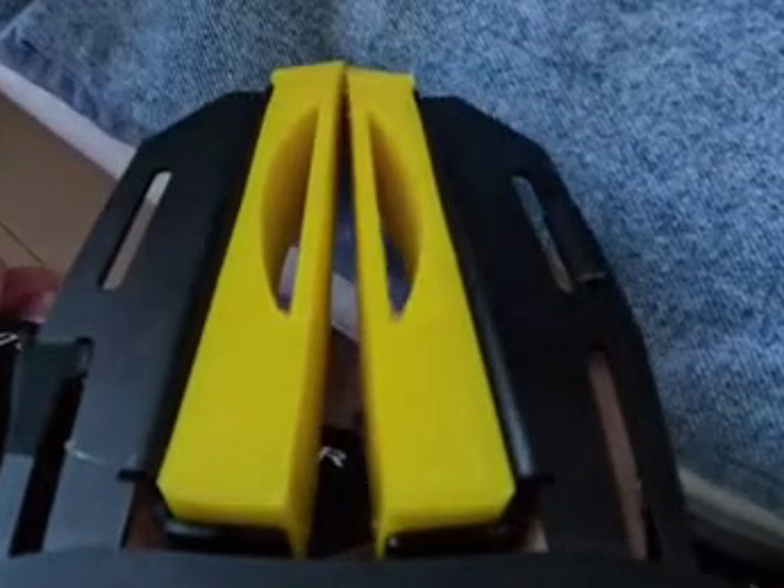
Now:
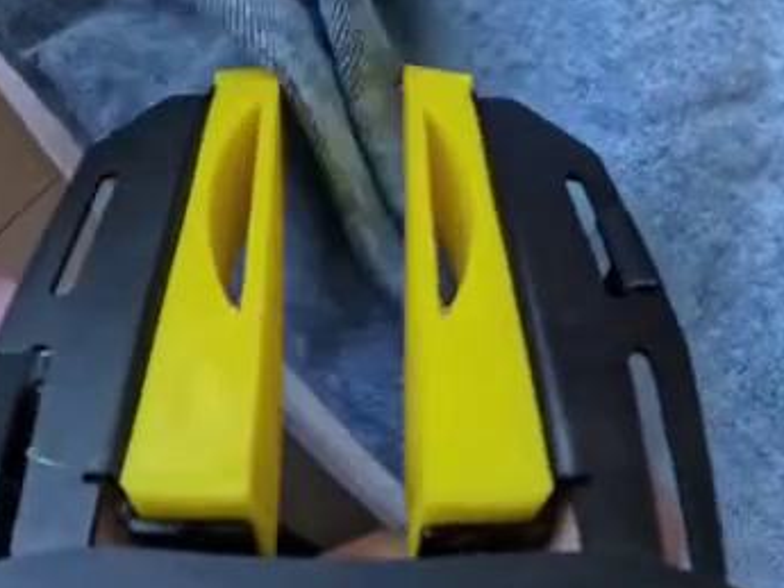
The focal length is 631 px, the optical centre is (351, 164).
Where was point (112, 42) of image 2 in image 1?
out of view
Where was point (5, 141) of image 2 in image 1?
[74, 175]
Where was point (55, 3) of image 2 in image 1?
out of view
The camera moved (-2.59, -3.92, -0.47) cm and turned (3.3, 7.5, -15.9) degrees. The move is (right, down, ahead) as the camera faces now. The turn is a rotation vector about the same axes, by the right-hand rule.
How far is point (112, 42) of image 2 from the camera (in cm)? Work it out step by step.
In image 1: out of view, so can't triangulate
Estimated depth ≈ 21.7 cm
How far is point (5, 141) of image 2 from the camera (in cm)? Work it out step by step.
In image 1: (74, 175)
Lens distortion: too large to triangulate
Estimated depth ≈ 104.4 cm
